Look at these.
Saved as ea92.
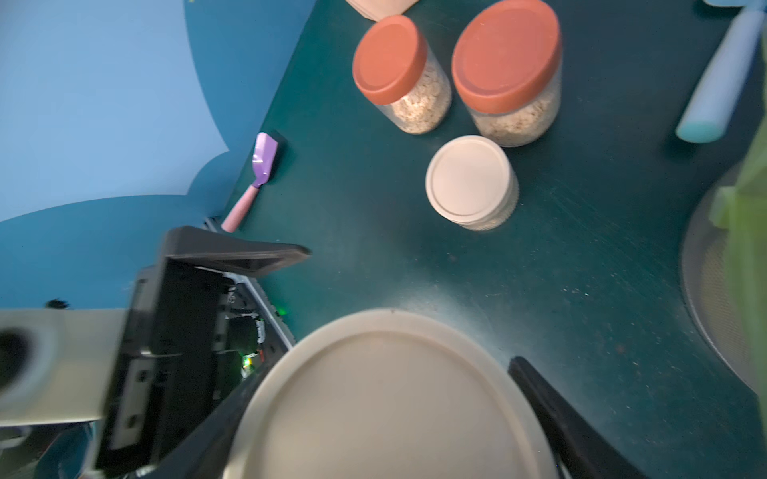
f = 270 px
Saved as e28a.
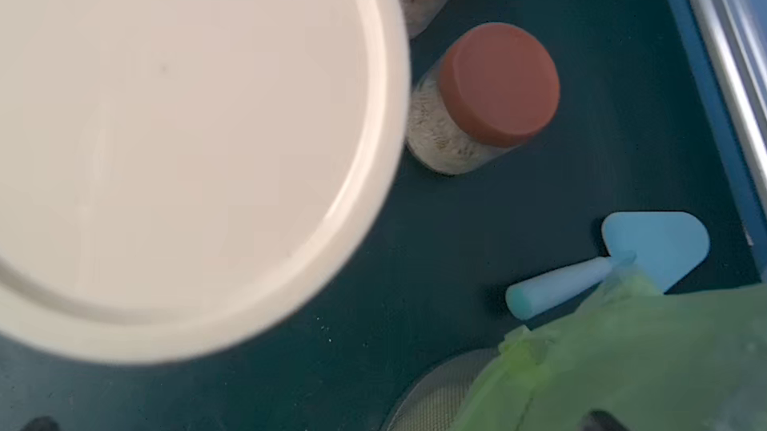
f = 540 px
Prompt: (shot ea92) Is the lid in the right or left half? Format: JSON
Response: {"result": "right"}

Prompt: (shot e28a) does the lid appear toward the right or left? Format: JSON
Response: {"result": "left"}

